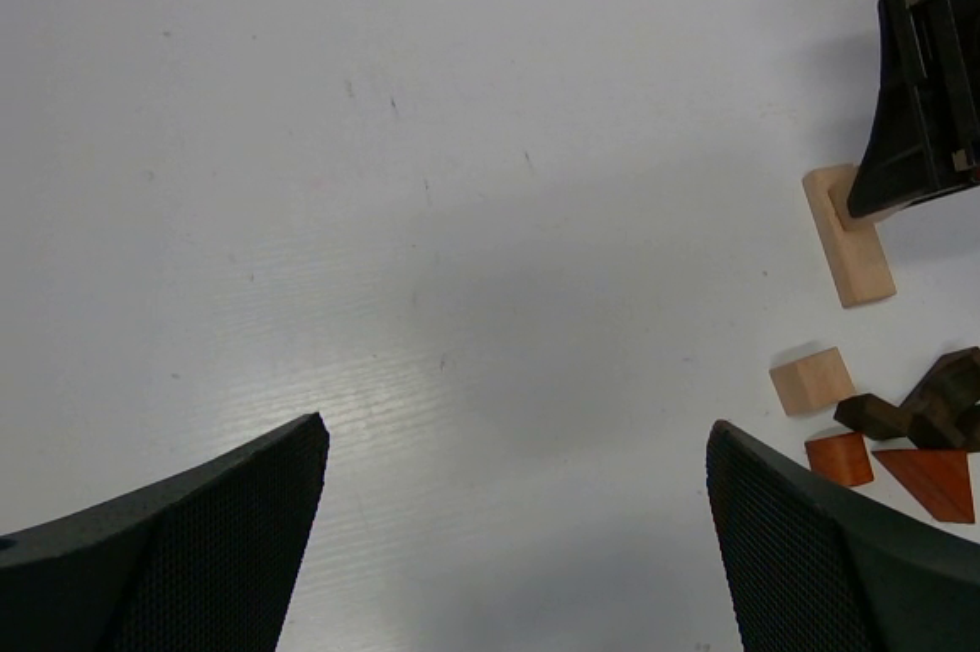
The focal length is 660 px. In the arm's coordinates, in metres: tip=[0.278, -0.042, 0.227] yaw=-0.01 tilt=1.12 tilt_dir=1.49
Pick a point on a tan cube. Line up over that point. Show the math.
Tan cube: pixel (811, 380)
Going straight down, the gripper lands at: (474, 474)
Offset right in the image ~ 0.185 m
Offset up in the image ~ 0.053 m
Image right, in the arm's axes = (cos(yaw), sin(yaw)) = (cos(-0.01), sin(-0.01)) = (1.000, -0.010)
Image up, in the arm's axes = (-sin(yaw), cos(yaw)) = (0.010, 1.000)
Move = offset right * image right + offset up * image up = 0.185 * (1.000, -0.010) + 0.053 * (0.010, 1.000) = (0.186, 0.051) m
Goal = tip + move = (0.278, -0.042) + (0.186, 0.051) = (0.464, 0.009) m
Distance to move = sqrt(0.186**2 + 0.051**2) = 0.193 m
Already lined up (within 0.02 m)? 0.193 >= 0.02, so no
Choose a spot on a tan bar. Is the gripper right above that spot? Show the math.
Tan bar: pixel (849, 249)
Going straight down, the gripper lands at: (474, 474)
Offset right in the image ~ 0.226 m
Offset up in the image ~ 0.139 m
Image right, in the arm's axes = (cos(yaw), sin(yaw)) = (cos(-0.01), sin(-0.01)) = (1.000, -0.010)
Image up, in the arm's axes = (-sin(yaw), cos(yaw)) = (0.010, 1.000)
Move = offset right * image right + offset up * image up = 0.226 * (1.000, -0.010) + 0.139 * (0.010, 1.000) = (0.227, 0.137) m
Goal = tip + move = (0.278, -0.042) + (0.227, 0.137) = (0.505, 0.095) m
Distance to move = sqrt(0.227**2 + 0.137**2) = 0.265 m
Lined up (within 0.02 m)? 0.265 >= 0.02, so no
